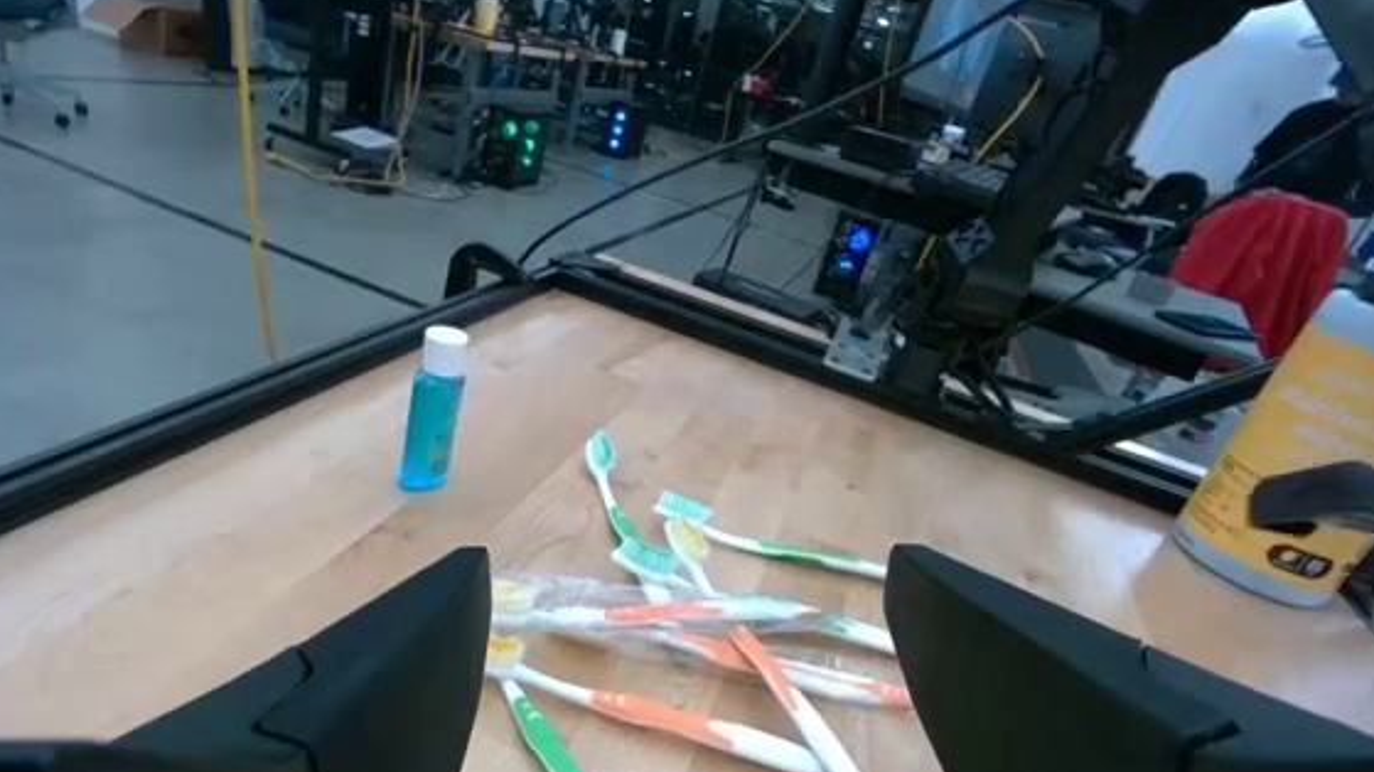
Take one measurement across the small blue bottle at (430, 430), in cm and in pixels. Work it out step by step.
True size ≈ 9.3 cm
Edges: (420, 490), (448, 327)
Size in pixels = √((448 - 420)² + (490 - 327)²) = 165 px
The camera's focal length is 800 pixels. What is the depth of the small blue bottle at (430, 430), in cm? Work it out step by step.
Depth = focal length · true size / size in pixels = 800 · 9.3 / 165 = 45.1 cm
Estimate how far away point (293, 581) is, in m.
0.36
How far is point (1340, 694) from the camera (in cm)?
49.1
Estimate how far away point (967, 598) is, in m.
0.09
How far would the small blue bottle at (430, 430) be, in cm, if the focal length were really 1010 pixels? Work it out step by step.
Depth = focal length · true size / size in pixels = 1010 · 9.3 / 165 = 56.9 cm
